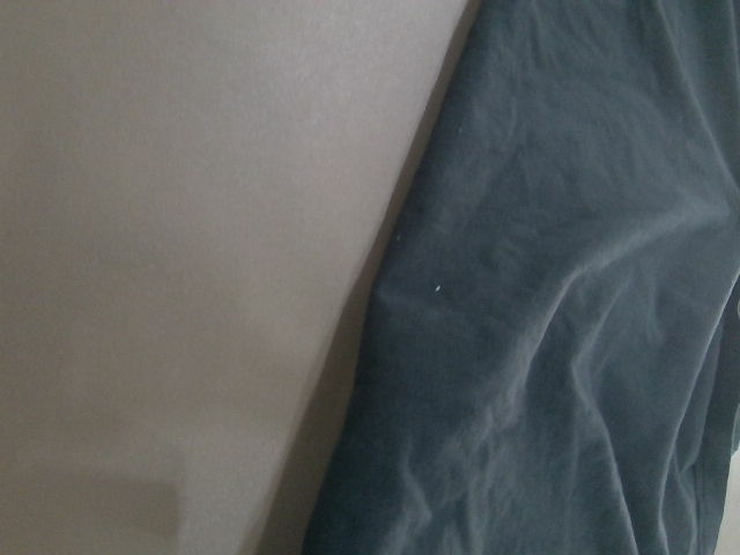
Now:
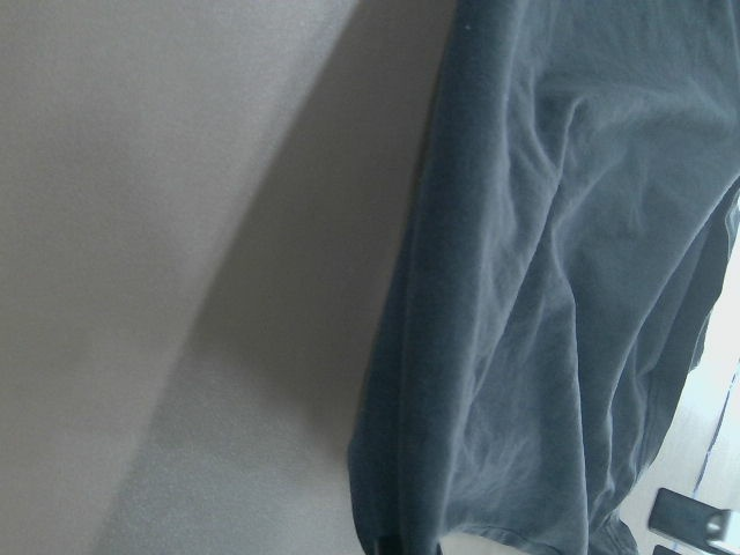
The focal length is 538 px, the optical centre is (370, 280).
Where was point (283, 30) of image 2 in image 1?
[313, 265]
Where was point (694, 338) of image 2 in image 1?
[730, 423]
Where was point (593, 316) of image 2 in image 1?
[629, 431]
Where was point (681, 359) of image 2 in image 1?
[721, 445]
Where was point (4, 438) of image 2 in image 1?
out of view
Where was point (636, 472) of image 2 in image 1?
out of view
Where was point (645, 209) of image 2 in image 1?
[661, 318]
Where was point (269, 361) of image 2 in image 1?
out of view
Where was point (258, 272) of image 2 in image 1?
[313, 483]
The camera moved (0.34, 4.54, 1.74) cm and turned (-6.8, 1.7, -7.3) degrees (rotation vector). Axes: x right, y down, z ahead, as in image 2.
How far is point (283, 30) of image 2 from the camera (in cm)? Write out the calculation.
In image 1: (313, 265)
Lens distortion: small
Without the rotation = (313, 265) rotated by (6.8, -1.7, 7.3) degrees = (303, 192)
Parallax in y = 192 − 30 = 162 px
Pixels from centre = 192 − 280 = -88 px
Depth = (focal length × move down − pixels from centre × move ahead) ÷ parallax = (538 × 4.54 − (-88) × 1.74) ÷ 162 = (2442.52 − (-153.12)) ÷ 162 = 2595.64 ÷ 162 = 16.0 cm
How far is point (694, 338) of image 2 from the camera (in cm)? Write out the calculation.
In image 1: (730, 423)
Lens distortion: small
Without the rotation = (730, 423) rotated by (6.8, -1.7, 7.3) degrees = (682, 396)
Parallax in y = 396 − 338 = 58 px
Pixels from centre = 396 − 280 = 116 px
Depth = (focal length × move down − pixels from centre × move ahead) ÷ parallax = (538 × 4.54 − 116 × 1.74) ÷ 58 = (2442.52 − 201.84) ÷ 58 = 2240.68 ÷ 58 = 38.6 cm
